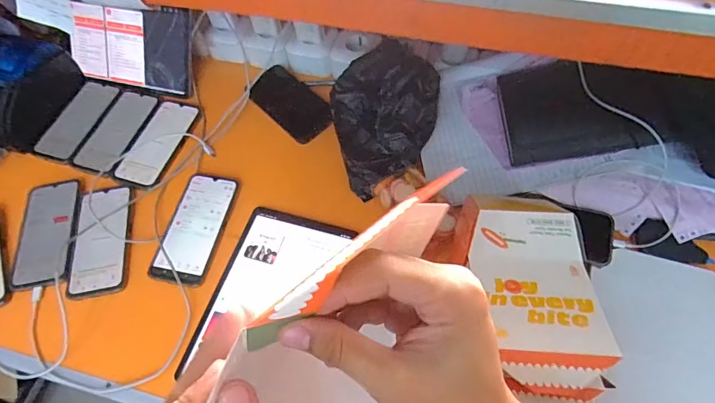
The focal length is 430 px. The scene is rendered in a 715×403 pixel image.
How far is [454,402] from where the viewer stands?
18.9 cm

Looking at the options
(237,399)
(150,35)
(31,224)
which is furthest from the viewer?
(150,35)

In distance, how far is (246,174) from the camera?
2.153 feet

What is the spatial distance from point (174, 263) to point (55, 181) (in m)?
0.261

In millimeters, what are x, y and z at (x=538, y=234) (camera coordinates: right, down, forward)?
(176, 32, 414)

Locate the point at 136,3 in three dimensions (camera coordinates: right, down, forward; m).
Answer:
(-0.244, -0.219, 0.471)

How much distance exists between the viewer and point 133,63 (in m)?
0.742

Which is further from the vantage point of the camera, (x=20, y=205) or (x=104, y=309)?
(x=20, y=205)

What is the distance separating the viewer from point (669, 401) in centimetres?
49.8

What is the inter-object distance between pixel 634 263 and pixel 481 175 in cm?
22.0

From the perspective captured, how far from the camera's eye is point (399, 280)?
0.191m

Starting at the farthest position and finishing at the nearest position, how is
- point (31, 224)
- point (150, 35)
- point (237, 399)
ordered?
point (150, 35) → point (31, 224) → point (237, 399)

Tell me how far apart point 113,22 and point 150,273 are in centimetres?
44.0

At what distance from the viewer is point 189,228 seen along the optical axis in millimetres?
612

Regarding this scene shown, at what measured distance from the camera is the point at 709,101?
50.9 cm

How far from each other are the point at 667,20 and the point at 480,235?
23.5 centimetres

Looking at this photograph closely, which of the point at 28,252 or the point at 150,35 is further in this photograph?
the point at 150,35

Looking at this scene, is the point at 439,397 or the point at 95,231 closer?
the point at 439,397

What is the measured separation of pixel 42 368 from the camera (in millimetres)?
539

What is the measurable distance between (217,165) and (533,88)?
482 mm

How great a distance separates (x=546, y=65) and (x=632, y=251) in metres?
0.271

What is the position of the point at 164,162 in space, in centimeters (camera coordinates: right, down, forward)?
(-30.6, -6.1, 67.8)

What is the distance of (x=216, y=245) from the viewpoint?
1.979 ft
